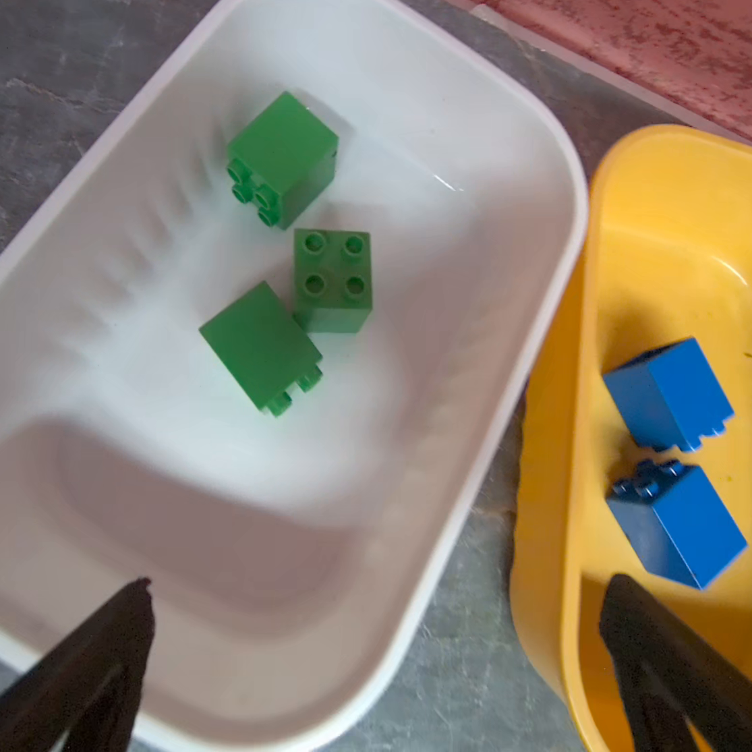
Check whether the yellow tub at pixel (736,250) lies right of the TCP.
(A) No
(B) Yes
(B)

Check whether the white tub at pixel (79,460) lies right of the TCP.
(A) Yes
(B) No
(B)

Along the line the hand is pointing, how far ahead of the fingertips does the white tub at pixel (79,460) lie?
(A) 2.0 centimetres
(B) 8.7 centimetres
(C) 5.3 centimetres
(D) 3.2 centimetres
(B)

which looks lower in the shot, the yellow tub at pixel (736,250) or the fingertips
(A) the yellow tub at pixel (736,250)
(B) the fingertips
(B)

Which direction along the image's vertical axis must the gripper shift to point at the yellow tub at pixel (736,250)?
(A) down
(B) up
(B)

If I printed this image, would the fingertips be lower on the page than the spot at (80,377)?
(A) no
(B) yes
(B)

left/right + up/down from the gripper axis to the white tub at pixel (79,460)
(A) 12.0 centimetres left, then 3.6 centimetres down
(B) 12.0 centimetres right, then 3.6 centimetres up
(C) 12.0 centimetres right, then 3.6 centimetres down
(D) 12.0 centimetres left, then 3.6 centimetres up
(A)

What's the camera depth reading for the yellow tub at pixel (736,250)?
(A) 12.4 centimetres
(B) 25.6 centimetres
(B)

